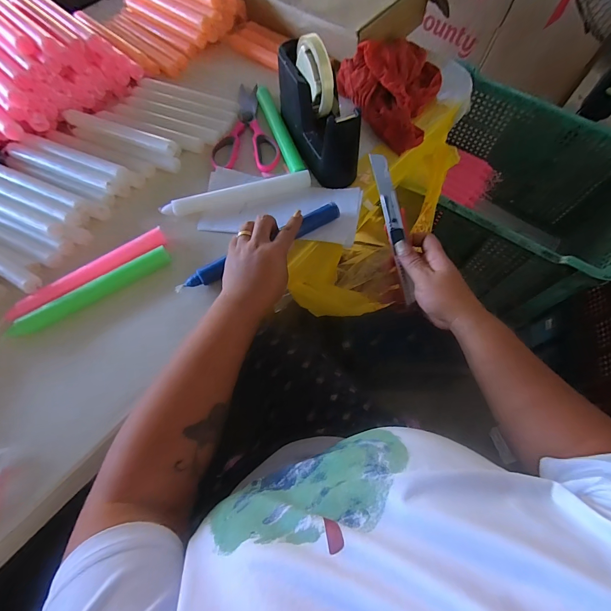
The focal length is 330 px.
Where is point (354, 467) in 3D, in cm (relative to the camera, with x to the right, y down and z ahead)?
(3.7, 12.3, 24.8)

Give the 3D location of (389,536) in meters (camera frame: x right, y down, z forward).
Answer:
(0.049, 0.135, 0.192)

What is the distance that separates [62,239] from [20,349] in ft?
0.50

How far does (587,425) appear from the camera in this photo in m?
0.33

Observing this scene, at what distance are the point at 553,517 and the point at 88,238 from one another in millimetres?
573

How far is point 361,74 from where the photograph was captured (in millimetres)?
535

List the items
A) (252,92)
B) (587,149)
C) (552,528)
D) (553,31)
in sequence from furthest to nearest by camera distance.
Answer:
(553,31), (587,149), (252,92), (552,528)

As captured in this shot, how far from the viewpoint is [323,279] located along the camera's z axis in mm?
526

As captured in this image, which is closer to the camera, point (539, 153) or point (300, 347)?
point (300, 347)

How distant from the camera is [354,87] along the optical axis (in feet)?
1.78

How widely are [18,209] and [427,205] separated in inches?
24.86

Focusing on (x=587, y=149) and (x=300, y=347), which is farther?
(x=587, y=149)

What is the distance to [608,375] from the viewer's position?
2.364 ft

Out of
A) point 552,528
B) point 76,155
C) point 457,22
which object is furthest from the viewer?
point 457,22

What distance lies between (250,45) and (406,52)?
0.28 meters

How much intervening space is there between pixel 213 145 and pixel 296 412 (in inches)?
17.02

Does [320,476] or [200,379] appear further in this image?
[200,379]

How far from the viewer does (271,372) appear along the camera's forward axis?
53.0cm

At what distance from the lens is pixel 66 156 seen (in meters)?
0.49

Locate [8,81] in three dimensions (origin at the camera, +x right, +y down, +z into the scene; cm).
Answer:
(-42.7, -32.3, 47.3)

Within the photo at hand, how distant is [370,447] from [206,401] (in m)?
0.15

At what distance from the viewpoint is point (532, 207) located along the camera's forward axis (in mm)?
911

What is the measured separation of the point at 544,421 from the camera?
33.3cm
